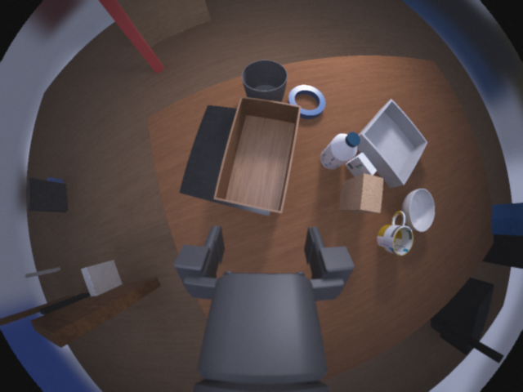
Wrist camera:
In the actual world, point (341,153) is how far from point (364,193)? About 97 mm.
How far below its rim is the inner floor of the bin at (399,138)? About 62 mm.
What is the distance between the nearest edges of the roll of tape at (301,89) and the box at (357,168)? About 158 mm.
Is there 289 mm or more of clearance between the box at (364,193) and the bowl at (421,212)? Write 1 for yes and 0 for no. 0
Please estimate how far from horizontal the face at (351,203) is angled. About 90 deg.
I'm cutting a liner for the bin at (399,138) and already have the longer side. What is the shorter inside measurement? About 172 mm.
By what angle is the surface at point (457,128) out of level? About 0 deg.
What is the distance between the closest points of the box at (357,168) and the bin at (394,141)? About 49 mm.
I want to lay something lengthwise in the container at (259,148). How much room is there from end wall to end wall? About 249 mm.
